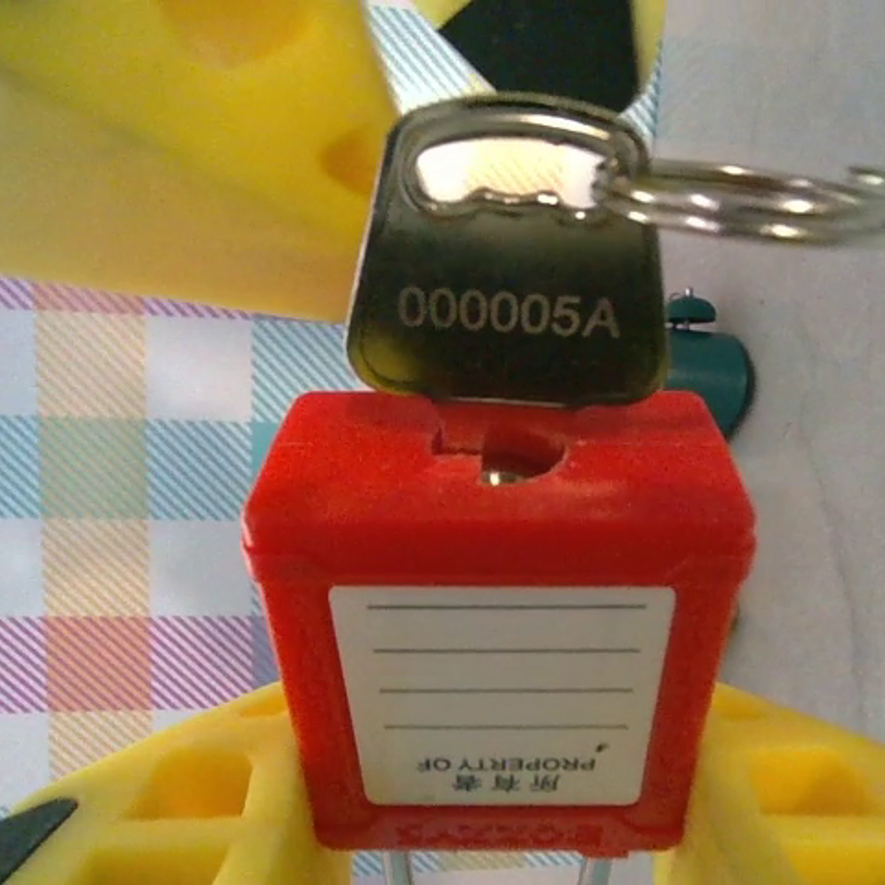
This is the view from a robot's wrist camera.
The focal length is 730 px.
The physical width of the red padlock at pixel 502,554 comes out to 3.7 cm.
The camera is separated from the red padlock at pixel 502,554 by 5.4 cm.
